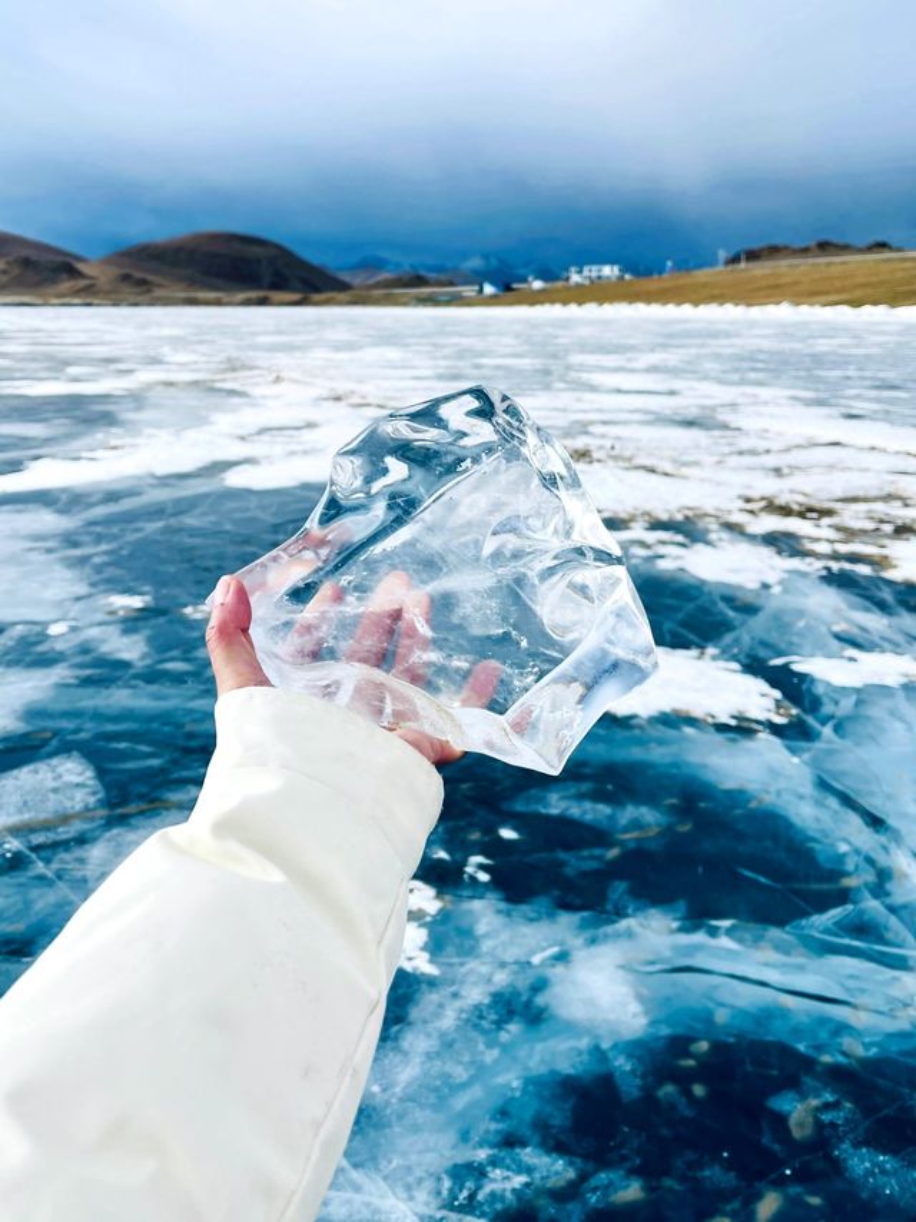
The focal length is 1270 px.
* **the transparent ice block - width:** 7 inches
